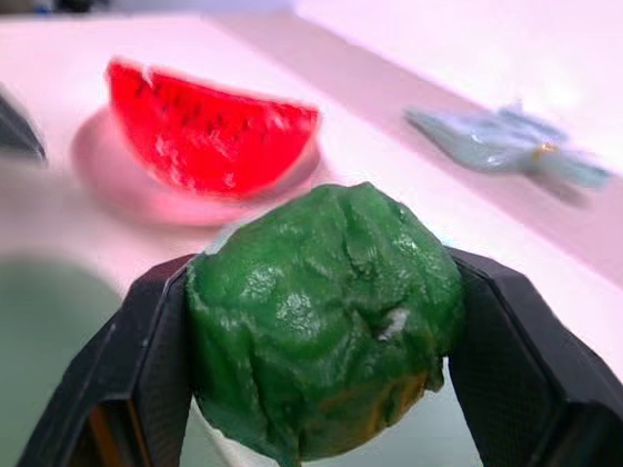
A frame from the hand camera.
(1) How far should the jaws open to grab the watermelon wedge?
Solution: About 8.3 cm
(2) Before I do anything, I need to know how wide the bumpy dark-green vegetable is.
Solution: About 5.5 cm
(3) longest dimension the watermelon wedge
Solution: About 14.2 cm
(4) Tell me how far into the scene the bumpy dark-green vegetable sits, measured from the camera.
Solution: About 7.0 cm
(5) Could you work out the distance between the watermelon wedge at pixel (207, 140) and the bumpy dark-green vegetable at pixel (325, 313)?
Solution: About 27.5 cm
